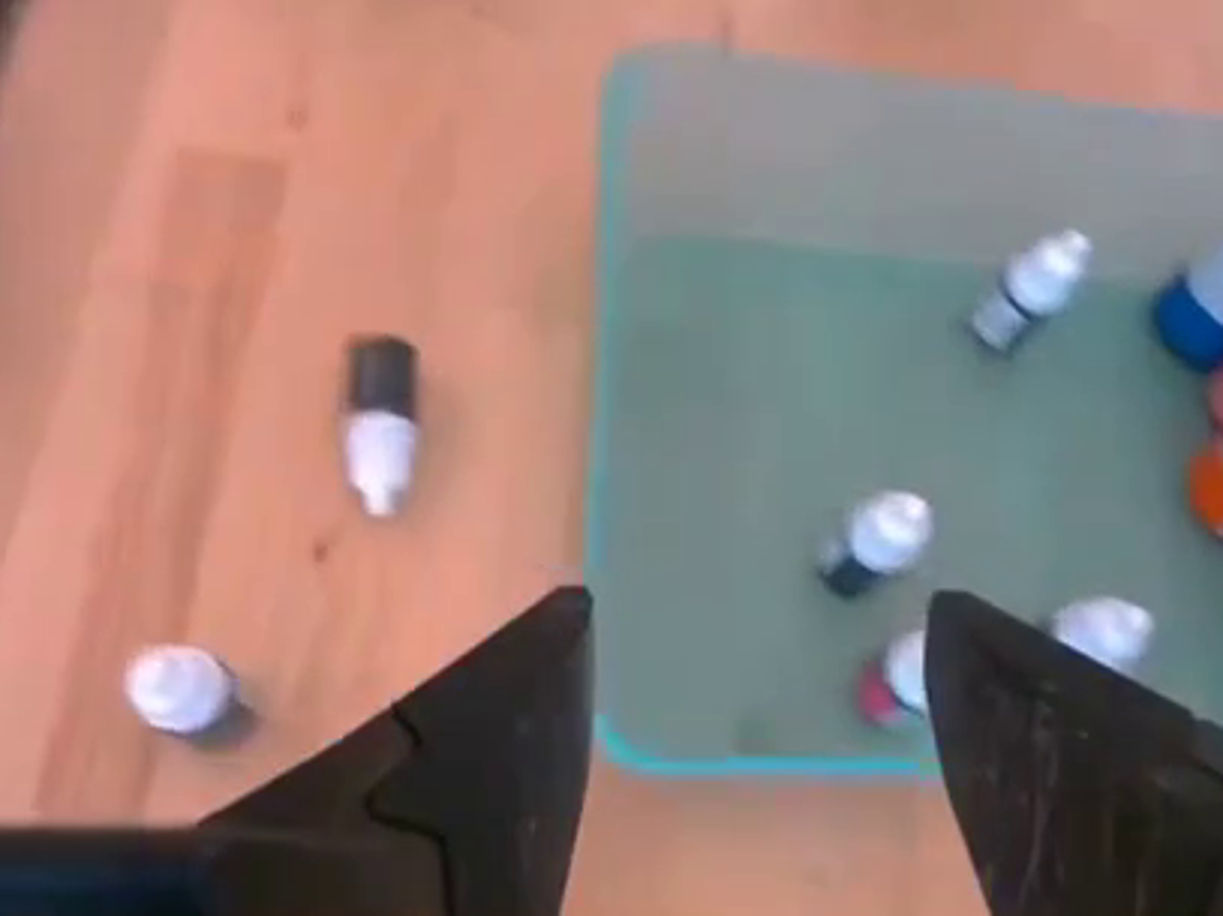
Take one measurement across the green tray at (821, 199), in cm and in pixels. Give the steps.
True size ≈ 19.9 cm
Edge pixels: (596, 408), (1206, 432)
Size in pixels = √((1206 - 596)² + (432 - 408)²) = 610 px
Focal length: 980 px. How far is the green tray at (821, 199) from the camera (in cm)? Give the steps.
Distance = focal length × true size / size in pixels = 980 × 19.9 / 610 = 32.0 cm
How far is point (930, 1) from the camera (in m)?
0.38
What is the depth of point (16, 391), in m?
0.26
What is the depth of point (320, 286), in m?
0.29
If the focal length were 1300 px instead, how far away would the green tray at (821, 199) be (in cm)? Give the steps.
Distance = focal length × true size / size in pixels = 1300 × 19.9 / 610 = 42.4 cm
